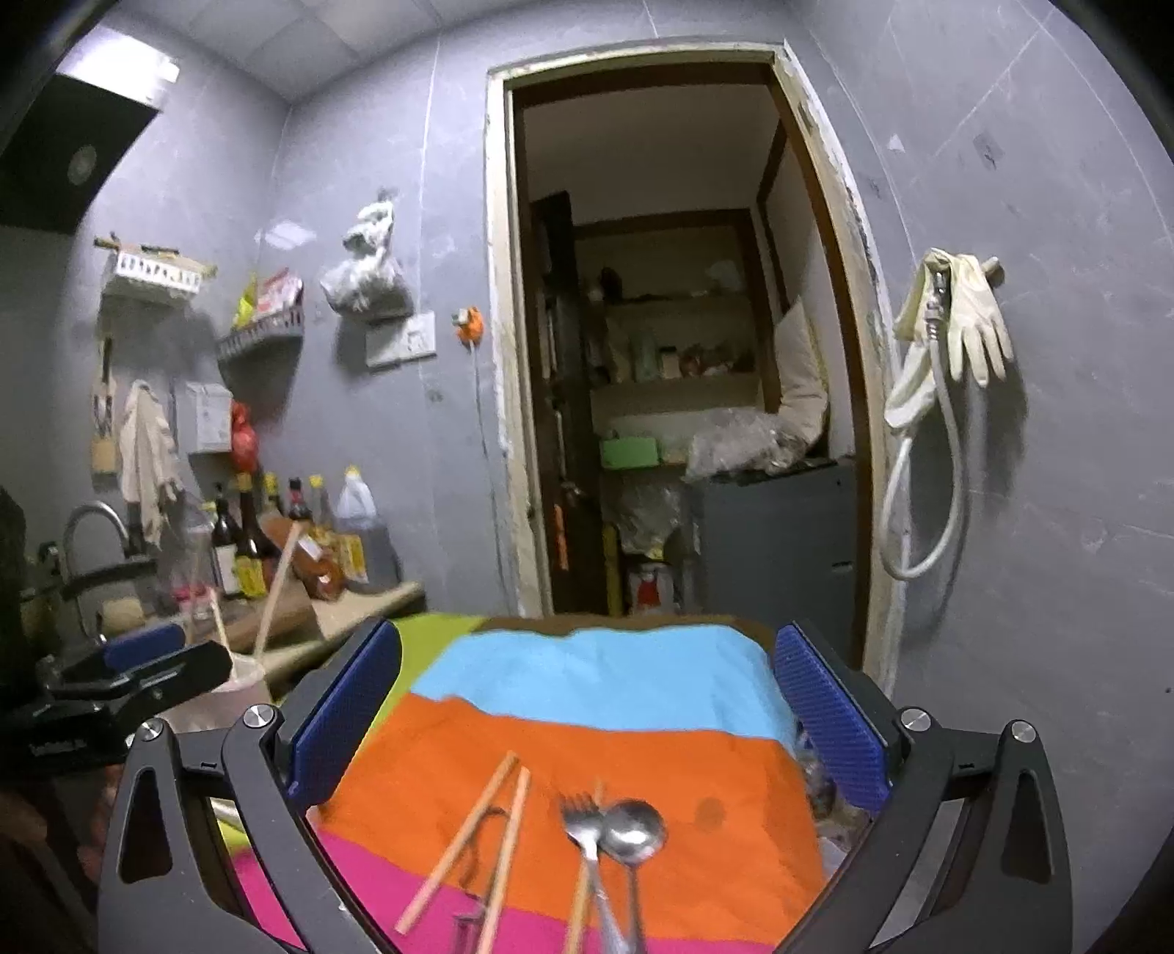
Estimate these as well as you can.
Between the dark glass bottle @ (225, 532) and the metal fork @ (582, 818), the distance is 949 mm.
